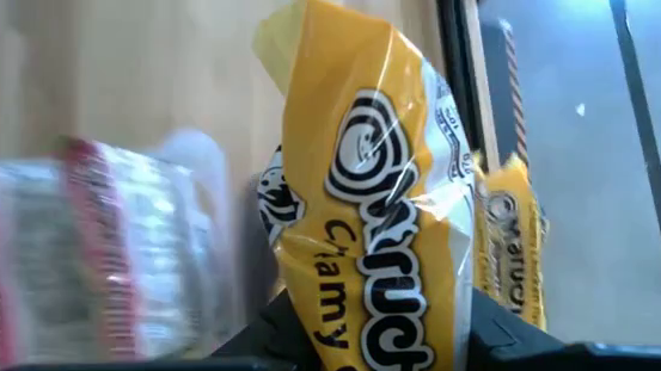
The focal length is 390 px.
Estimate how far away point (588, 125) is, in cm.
146.6
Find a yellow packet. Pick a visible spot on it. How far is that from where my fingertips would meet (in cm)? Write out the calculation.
Where the fingertips would meet: at (372, 281), depth ≈ 10.9 cm
Yellow packet: at (513, 212), depth ≈ 23.2 cm
Ahead = object depth - fingertip depth = 23.2 - 10.9 = 12.3 cm
Right of the fingertips ≈ 9.7 cm
Down from the fingertips ≈ -2.0 cm
Total distance = sqrt(ahead^2 + right^2 + down^2) = sqrt(12.3^2 + 9.7^2 + (-2.0)^2) = 15.8 cm
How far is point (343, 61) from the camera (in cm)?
6.4
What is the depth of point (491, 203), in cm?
23.3
